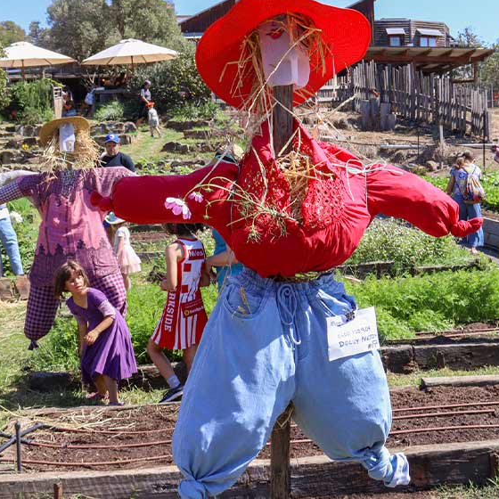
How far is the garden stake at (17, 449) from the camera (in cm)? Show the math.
Edges: (17, 420), (19, 472)
True size ≈ 28.3 cm
Apparent size = √((19 − 17)² + (472 − 420)²) = 52 px
Focal length ≈ 780 px
Distance from the camera = focal length × true size ÷ apparent size = 780 × 28.3 ÷ 52 = 424.5 cm
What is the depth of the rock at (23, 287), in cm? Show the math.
Edges: (20, 275), (25, 300)
True size ≈ 30.0 cm
Apparent size = √((25 − 20)² + (300 − 275)²) = 25 px
Distance from the camera = focal length × true size ÷ apparent size = 780 × 30.0 ÷ 25 = 936.0 cm
